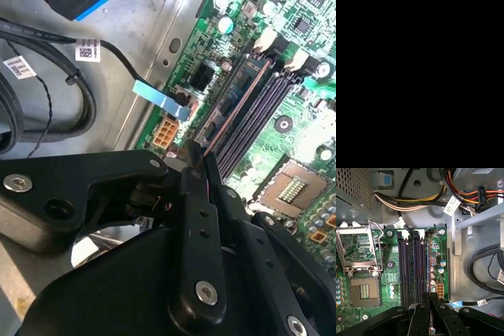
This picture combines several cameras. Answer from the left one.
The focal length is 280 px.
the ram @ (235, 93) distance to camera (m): 0.166
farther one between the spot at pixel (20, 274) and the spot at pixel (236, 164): spot at pixel (236, 164)
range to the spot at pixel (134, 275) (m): 0.069
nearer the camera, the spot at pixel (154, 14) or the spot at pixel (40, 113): spot at pixel (154, 14)
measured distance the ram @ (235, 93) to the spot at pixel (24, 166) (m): 0.127
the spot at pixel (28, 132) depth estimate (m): 0.190
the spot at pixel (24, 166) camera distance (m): 0.078
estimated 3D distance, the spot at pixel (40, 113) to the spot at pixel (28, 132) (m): 0.017
